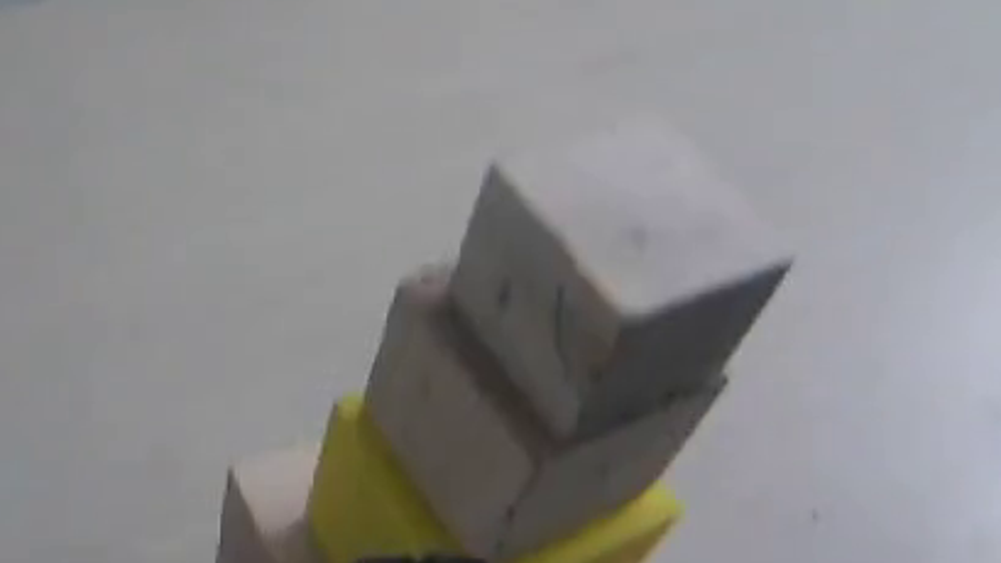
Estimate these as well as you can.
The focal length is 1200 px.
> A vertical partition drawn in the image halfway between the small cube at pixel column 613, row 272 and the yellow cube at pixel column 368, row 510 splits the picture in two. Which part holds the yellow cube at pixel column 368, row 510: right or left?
left
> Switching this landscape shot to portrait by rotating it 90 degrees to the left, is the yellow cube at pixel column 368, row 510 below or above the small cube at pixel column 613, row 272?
below
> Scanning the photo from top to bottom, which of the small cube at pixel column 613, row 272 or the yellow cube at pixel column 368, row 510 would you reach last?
the yellow cube
